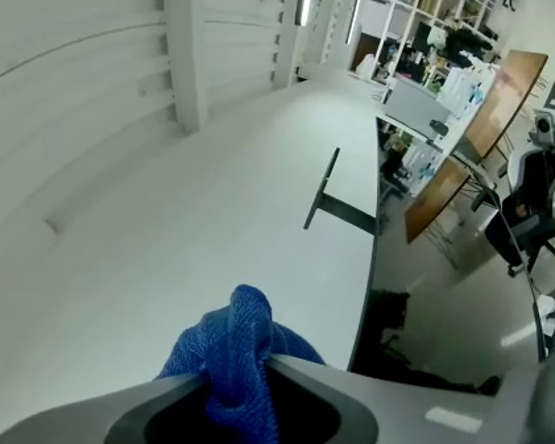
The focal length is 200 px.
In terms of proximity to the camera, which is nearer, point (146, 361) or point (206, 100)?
point (146, 361)

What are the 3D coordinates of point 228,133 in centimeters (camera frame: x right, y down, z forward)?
(-32.0, -63.0, 135.0)

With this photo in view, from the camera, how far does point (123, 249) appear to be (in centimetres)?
65.9

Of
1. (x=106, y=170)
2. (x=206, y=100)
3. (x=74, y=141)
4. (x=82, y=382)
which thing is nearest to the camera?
(x=82, y=382)

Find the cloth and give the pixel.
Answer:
(240,327)

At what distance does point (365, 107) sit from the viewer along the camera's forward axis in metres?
2.549

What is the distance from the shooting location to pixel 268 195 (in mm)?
1041

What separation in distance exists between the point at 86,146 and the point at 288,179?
110.0cm

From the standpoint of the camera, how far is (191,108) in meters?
1.197

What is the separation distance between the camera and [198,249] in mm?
757

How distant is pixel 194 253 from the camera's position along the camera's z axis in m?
0.743

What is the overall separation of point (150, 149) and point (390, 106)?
2.863 metres

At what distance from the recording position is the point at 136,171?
3.121 ft

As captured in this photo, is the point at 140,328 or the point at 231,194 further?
the point at 231,194

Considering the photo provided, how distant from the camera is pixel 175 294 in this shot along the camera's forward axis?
24.55 inches

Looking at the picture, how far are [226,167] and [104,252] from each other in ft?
2.503

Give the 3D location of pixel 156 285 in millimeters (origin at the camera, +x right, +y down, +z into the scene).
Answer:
(-448, 226, 620)

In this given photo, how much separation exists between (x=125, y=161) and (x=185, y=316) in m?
1.012
